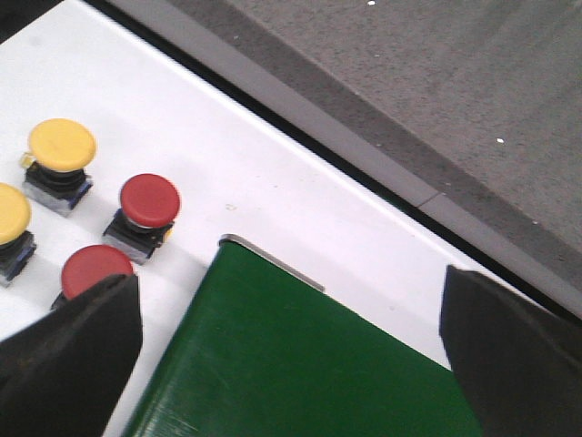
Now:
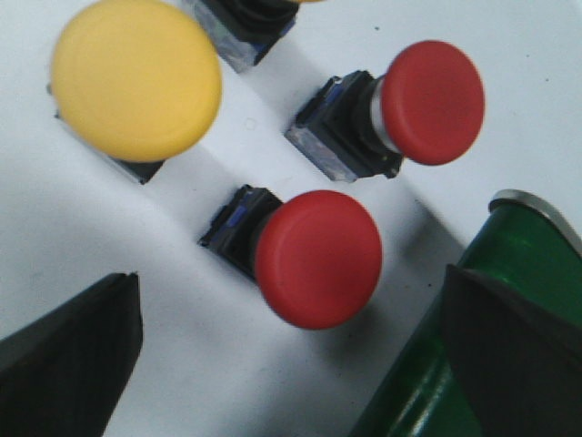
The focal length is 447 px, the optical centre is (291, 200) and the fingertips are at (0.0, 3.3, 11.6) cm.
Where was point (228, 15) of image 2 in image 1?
[46, 187]
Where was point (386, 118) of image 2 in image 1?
[125, 211]
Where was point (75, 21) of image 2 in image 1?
out of view
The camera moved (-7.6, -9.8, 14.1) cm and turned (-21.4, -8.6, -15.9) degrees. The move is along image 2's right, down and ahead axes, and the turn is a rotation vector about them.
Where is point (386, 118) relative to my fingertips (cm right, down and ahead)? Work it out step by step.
Same point in image 1: (125, 211)
Lens distortion: small
Without the rotation = (125, 211) rotated by (21.4, 8.6, 15.9) degrees = (215, 3)
Disparity in x = 215 - 386 = -171 px
Pixels from centre = 215 - 291 = -76 px
Depth = (focal length * move right - pixels from centre * move ahead) / disparity = (447 * (-7.6) - (-76) * 14.1) / (-171) = (-3397.2 - (-1071.6)) / (-171) = -2325.6 / (-171) = 13.6 cm
Right of the camera = (x - centre x) * depth / focal length = (386 - 291) * 13.6 / 447 = 2.9 cm
Down from the camera = (y - centre y) * depth / focal length = (118 - 200) * 13.6 / 447 = -2.5 cm
From the fingertips = (right, down, depth) - fingertips = (2.9, -2.5, 13.6) - (0.0, 3.3, 11.6) = (2.9, -5.8, 2.0) cm
Between the fingers? no
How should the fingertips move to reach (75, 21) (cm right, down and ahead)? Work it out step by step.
Same point in image 1: out of view, so can't triangulate
Estimated depth ≈ 10.1 cm
Right of the camera = (x - centre x) * depth / focal length = (75 - 291) * 10.1 / 447 = -4.9 cm
Down from the camera = (y - centre y) * depth / focal length = (21 - 200) * 10.1 / 447 = -4.0 cm
From the fingertips = (right, down, depth) - fingertips = (-4.9, -4.0, 10.1) - (0.0, 3.3, 11.6) = (-4.9, -7.3, -1.5) cm
Between the fingers? no
